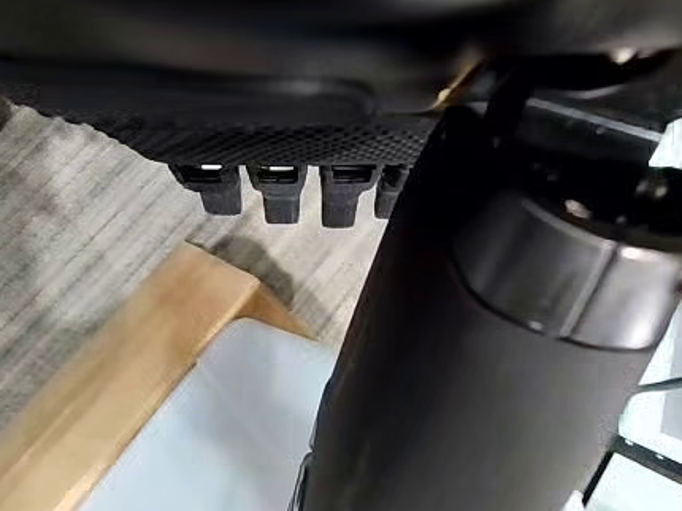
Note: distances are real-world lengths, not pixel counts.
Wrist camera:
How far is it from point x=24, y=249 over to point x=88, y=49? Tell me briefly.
That's roughly 57.5 centimetres.
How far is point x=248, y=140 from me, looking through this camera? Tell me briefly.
9.6 centimetres.
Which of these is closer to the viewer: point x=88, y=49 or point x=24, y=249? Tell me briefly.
It looks like point x=88, y=49 is nearer.
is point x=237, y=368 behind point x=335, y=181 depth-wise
Yes.
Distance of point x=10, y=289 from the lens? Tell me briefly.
Estimated at 52.2 centimetres.
